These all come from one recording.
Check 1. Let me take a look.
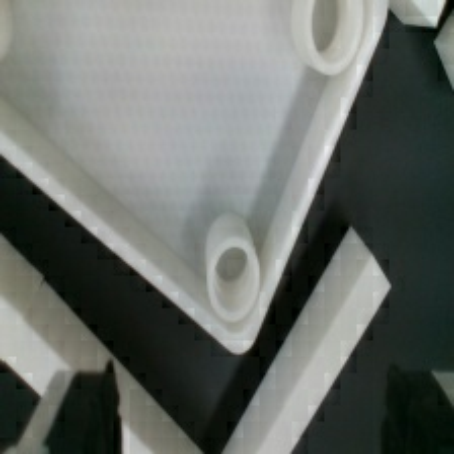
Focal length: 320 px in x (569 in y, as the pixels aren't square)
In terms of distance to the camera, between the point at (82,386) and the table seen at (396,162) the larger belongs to the table seen at (396,162).
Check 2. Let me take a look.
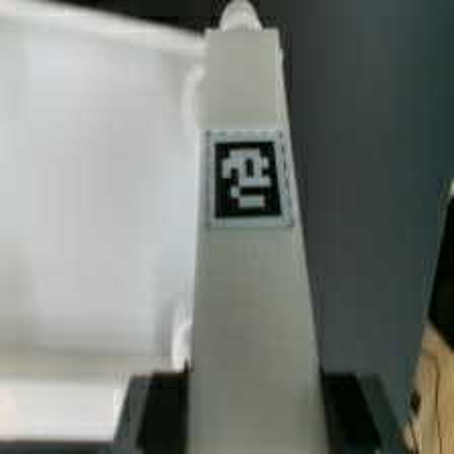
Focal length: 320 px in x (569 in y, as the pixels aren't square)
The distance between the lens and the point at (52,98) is 8.4 inches.
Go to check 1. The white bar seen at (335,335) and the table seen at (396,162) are 3.2 inches apart.
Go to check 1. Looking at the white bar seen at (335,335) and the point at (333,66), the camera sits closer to the point at (333,66).
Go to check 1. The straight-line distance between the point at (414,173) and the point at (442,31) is 2.2 inches.
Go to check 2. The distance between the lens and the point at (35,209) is 8.9 inches.
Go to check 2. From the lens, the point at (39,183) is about 8.8 inches away.
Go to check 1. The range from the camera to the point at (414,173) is 9.1 inches.
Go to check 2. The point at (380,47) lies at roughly 9.4 inches from the camera.
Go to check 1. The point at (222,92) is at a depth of 7.9 inches.
